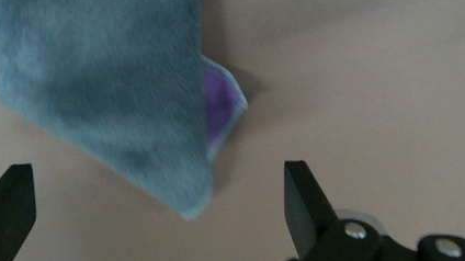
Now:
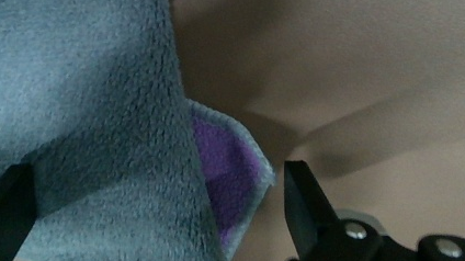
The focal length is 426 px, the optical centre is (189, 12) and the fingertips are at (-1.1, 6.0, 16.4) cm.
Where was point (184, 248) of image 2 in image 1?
[187, 142]
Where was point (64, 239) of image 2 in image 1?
[108, 132]
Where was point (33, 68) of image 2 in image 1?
[114, 19]
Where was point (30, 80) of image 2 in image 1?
[110, 26]
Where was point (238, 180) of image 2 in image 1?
[225, 107]
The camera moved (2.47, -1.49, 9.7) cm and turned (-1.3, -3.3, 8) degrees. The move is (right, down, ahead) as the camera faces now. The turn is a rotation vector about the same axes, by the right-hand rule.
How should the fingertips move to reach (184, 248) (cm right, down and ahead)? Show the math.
In image 1: (187, 142)
Lens distortion: small
Without the rotation = (187, 142) rotated by (1.3, 3.3, -8) degrees = (229, 129)
Parallax in y = 129 - 248 = -119 px
Pixels from centre = 129 - 12 = 117 px
Depth = (focal length * move down - pixels from centre * move ahead) / parallax = (426 * (-1.49) - 117 * 9.7) / (-119) = (-634.74 - 1134.9) / (-119) = -1769.64 / (-119) = 14.9 cm
Right of the camera = (x - centre x) * depth / focal length = (184 - 189) * 14.9 / 426 = -0.2 cm
Down from the camera = (y - centre y) * depth / focal length = (248 - 12) * 14.9 / 426 = 8.3 cm
From the fingertips = (right, down, depth) - fingertips = (-0.2, 8.3, 14.9) - (-1.1, 6.0, 16.4) = (0.9, 2.3, -1.5) cm
Between the fingers? no
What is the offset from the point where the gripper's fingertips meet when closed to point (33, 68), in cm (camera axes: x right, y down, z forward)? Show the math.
In image 1: (114, 19)
Lens distortion: small
Without the rotation = (114, 19) rotated by (1.3, 3.3, -8) degrees = (140, 18)
Parallax in x = 140 - 33 = 107 px
Pixels from centre = 140 - 189 = -49 px
Depth = (focal length * move right - pixels from centre * move ahead) / parallax = (426 * 2.47 - (-49) * 9.7) / 107 = (1052.22 - (-475.3)) / 107 = 1527.52 / 107 = 14.3 cm
Right of the camera = (x - centre x) * depth / focal length = (33 - 189) * 14.3 / 426 = -5.2 cm
Down from the camera = (y - centre y) * depth / focal length = (68 - 12) * 14.3 / 426 = 1.9 cm
From the fingertips = (right, down, depth) - fingertips = (-5.2, 1.9, 14.3) - (-1.1, 6.0, 16.4) = (-4.1, -4.1, -2.1) cm
Between the fingers? no
